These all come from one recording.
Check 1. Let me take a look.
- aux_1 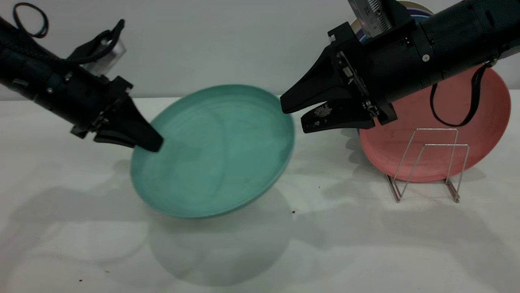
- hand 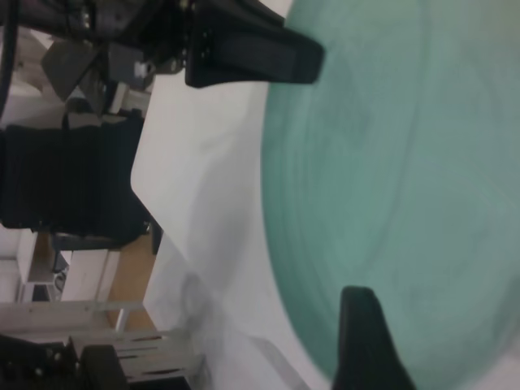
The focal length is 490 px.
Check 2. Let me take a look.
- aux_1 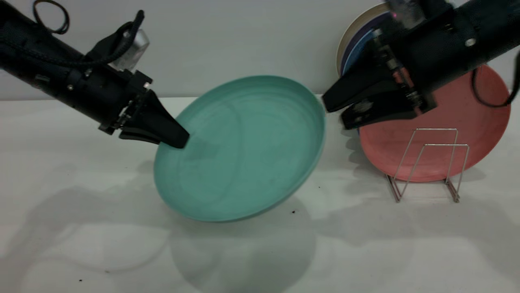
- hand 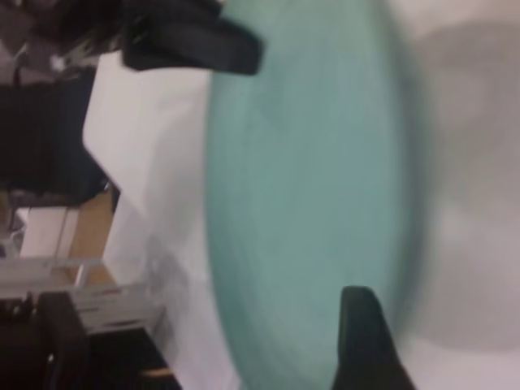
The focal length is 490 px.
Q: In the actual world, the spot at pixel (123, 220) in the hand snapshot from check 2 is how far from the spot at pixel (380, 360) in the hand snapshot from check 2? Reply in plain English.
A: The distance is about 145.4 centimeters.
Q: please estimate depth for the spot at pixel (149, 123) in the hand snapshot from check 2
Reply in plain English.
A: About 62.8 centimeters.
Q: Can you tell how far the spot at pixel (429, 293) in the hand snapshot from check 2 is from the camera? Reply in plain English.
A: Estimated at 32.5 centimeters.
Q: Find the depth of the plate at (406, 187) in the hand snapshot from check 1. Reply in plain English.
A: 33.9 centimeters from the camera.
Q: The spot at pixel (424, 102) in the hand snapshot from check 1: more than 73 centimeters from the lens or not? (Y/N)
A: N
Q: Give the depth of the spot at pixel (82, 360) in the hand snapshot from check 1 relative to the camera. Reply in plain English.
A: 50.1 centimeters from the camera.
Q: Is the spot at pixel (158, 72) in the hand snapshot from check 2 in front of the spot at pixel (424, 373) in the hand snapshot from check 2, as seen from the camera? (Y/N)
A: N
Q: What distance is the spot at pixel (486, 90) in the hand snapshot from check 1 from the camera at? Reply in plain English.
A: Its depth is about 30.1 centimeters.
